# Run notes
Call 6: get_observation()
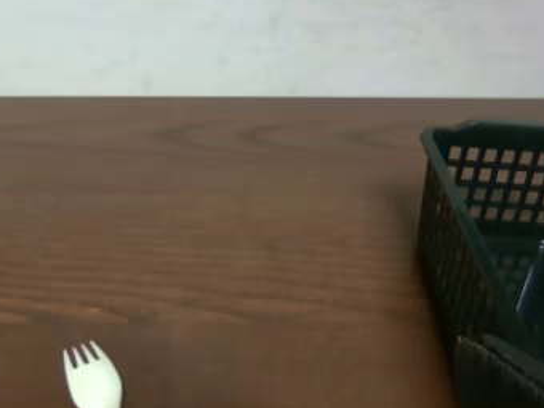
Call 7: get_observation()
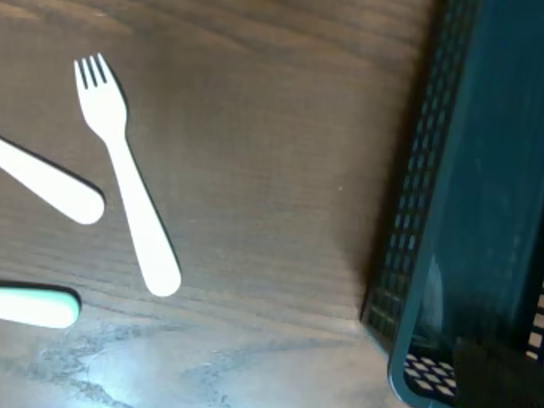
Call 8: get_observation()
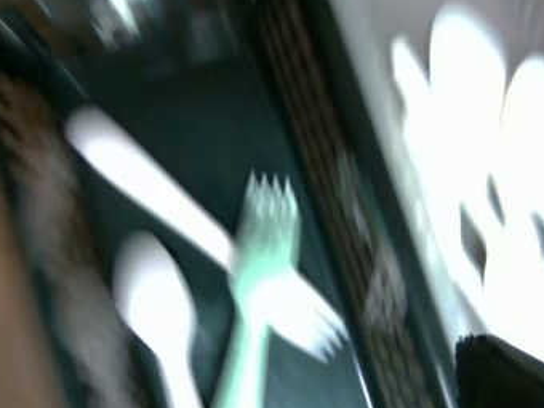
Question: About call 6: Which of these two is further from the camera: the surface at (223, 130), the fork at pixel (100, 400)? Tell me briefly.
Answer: The more distant is the surface at (223, 130).

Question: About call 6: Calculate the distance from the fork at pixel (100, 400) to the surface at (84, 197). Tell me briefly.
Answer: Roughly 7.9 in in a straight line.

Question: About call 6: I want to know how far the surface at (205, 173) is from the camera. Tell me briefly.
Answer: 18.3 in, roughly.

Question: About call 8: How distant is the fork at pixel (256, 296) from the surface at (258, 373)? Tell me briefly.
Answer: It comes to 1.5 in.

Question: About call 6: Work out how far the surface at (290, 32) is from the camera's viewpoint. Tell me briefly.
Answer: 22.7 in from the camera.

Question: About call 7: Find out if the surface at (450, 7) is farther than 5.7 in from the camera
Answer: yes

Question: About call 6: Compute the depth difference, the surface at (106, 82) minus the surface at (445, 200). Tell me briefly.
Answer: The surface at (106, 82) is 10.0 in farther back.

